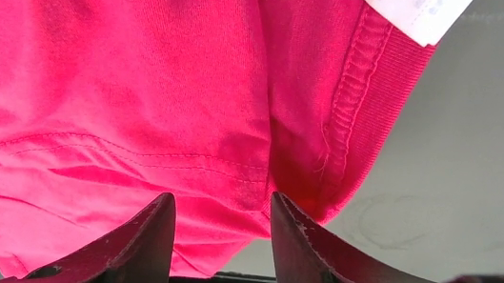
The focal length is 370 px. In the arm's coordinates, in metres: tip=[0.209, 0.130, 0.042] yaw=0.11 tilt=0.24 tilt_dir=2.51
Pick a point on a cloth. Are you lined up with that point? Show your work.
Cloth: pixel (120, 60)
Spot straight below the gripper: (230, 167)
Error right in the image ≈ -0.042 m
Error up in the image ≈ 0.048 m
Image right, in the arm's axes = (cos(yaw), sin(yaw)) = (cos(0.11), sin(0.11)) = (0.994, 0.110)
Image up, in the arm's axes = (-sin(yaw), cos(yaw)) = (-0.110, 0.994)
Move = error right × image right + error up × image up = -0.042 × (0.994, 0.110) + 0.048 × (-0.110, 0.994) = (-0.047, 0.043) m
New position = tip + move = (0.209, 0.130) + (-0.047, 0.043) = (0.162, 0.173) m
Length of the move = √((-0.047)² + 0.043²) = 0.064 m
Lined up (within 0.02 m)? 0.064 ≥ 0.02, so no
